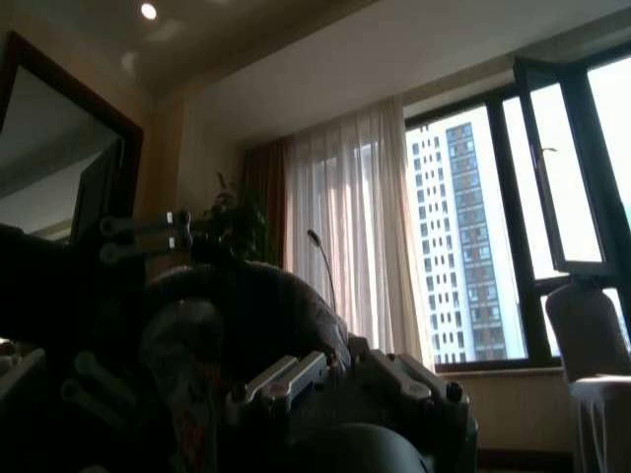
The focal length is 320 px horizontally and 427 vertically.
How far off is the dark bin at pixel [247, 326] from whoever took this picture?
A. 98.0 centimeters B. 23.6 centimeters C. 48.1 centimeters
B

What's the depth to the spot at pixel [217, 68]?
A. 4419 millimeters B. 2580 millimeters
B

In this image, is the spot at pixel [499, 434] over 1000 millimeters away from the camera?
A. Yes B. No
A

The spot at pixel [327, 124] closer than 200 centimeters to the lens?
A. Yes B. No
B

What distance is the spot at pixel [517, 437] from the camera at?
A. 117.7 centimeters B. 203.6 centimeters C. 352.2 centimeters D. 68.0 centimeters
B

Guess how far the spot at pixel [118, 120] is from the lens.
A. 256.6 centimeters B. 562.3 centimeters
A

